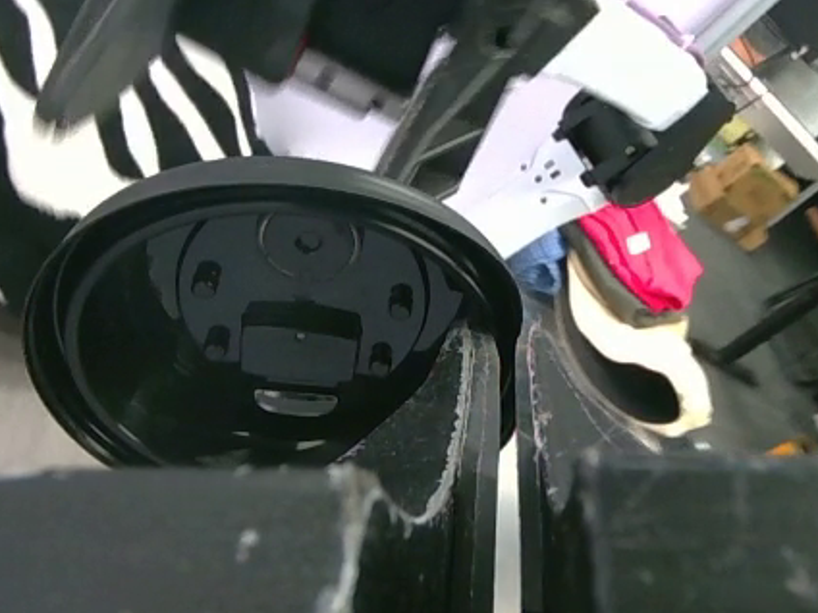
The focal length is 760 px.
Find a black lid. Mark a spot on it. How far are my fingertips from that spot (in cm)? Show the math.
Where the fingertips would meet: pixel (503, 336), depth ≈ 14.9 cm
Black lid: pixel (242, 311), depth ≈ 15.3 cm
Ahead = object depth - fingertip depth = 15.3 - 14.9 = 0.4 cm
Right of the fingertips ≈ -5.3 cm
Down from the fingertips ≈ -0.4 cm
Total distance = sqrt(ahead^2 + right^2 + down^2) = sqrt(0.4^2 + (-5.3)^2 + (-0.4)^2) = 5.3 cm
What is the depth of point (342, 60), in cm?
27.0
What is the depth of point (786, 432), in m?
3.416
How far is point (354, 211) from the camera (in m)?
0.130
